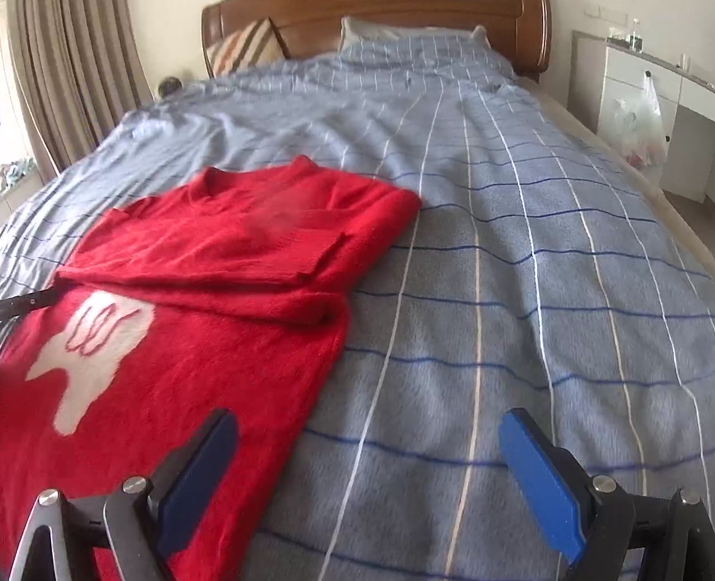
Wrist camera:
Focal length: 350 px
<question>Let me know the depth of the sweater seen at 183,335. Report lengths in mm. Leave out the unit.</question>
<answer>192</answer>
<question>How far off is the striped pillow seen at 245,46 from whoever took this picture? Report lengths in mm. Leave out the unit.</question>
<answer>1373</answer>
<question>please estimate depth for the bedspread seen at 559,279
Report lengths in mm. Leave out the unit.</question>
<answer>197</answer>
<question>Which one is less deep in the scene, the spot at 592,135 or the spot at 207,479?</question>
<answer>spot at 207,479</answer>
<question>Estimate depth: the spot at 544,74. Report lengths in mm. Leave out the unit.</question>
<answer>1328</answer>
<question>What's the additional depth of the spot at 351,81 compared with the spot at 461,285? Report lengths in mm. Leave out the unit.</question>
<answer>682</answer>
